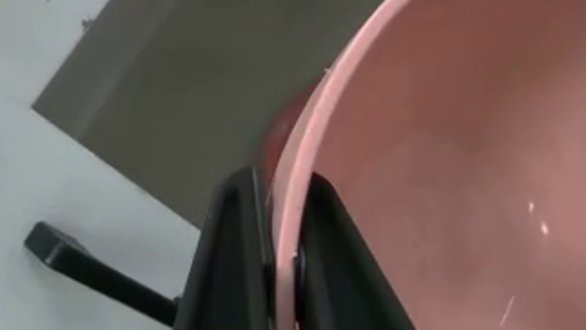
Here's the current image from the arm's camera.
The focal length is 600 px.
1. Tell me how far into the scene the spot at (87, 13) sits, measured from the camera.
22.1 cm
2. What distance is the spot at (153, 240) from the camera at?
26.5 cm
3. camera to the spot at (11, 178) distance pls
21.7 cm
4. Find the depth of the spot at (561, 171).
18.1 cm
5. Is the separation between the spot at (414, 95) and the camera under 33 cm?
yes
